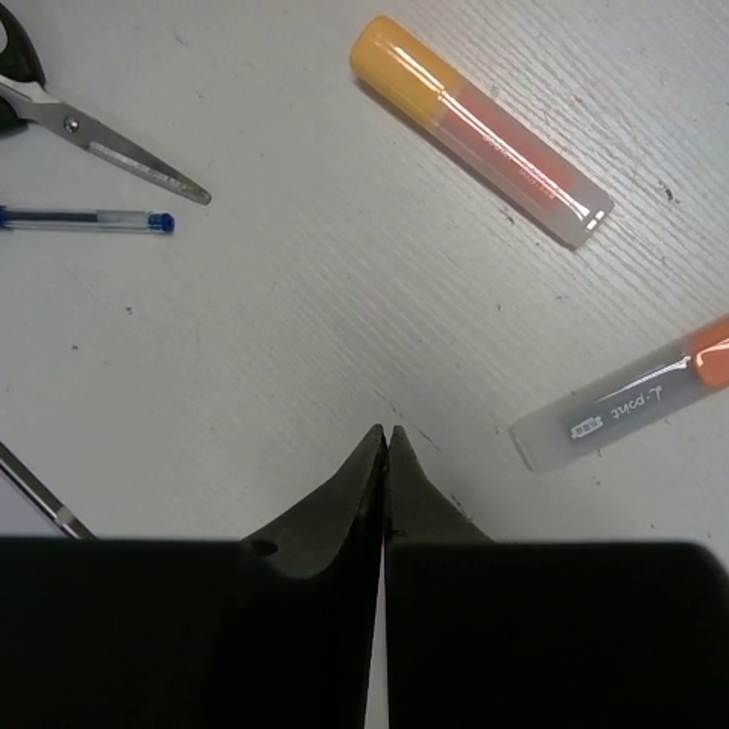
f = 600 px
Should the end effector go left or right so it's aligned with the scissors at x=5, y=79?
left

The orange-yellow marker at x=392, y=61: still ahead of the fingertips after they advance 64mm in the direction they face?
yes

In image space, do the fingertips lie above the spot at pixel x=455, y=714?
yes

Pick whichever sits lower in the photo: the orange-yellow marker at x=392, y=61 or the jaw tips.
the jaw tips

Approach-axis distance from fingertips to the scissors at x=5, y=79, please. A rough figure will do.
19cm

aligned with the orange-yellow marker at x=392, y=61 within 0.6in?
no

